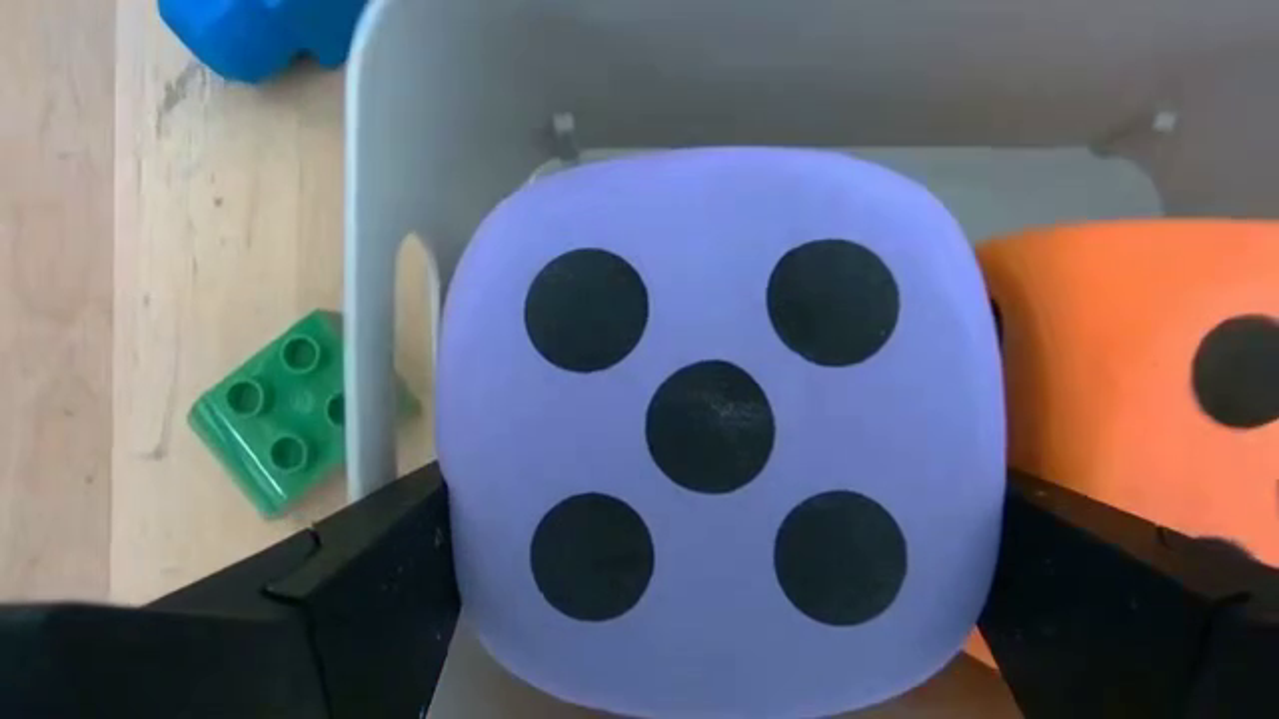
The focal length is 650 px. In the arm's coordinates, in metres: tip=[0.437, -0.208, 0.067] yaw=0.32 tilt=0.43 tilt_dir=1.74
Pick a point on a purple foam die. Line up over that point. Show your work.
Purple foam die: at (716, 424)
Going straight down, the gripper lands at: (704, 473)
Offset right in the image ≈ -0.002 m
Offset up in the image ≈ 0.009 m
Image right, in the arm's axes = (cos(yaw), sin(yaw)) = (cos(0.32), sin(0.32)) = (0.949, 0.315)
Image up, in the arm's axes = (-sin(yaw), cos(yaw)) = (-0.315, 0.949)
Move = offset right · image right + offset up · image up = -0.002 · (0.949, 0.315) + 0.009 · (-0.315, 0.949) = (-0.005, 0.008) m
Goal = tip + move = (0.437, -0.208) + (-0.005, 0.008) = (0.432, -0.200) m
Distance to move = √((-0.005)² + 0.008²) = 0.009 m
Lined up already (within 0.02 m)? 0.009 < 0.02, so yes
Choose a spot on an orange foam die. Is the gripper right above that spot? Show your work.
Orange foam die: at (1150, 400)
Going straight down, the gripper lands at: (704, 473)
Offset right in the image ≈ 0.063 m
Offset up in the image ≈ 0.013 m
Image right, in the arm's axes = (cos(yaw), sin(yaw)) = (cos(0.32), sin(0.32)) = (0.949, 0.315)
Image up, in the arm's axes = (-sin(yaw), cos(yaw)) = (-0.315, 0.949)
Move = offset right · image right + offset up · image up = 0.063 · (0.949, 0.315) + 0.013 · (-0.315, 0.949) = (0.056, 0.032) m
Goal = tip + move = (0.437, -0.208) + (0.056, 0.032) = (0.493, -0.176) m
Distance to move = √(0.056² + 0.032²) = 0.064 m
Lined up (within 0.02 m)? 0.064 ≥ 0.02, so no
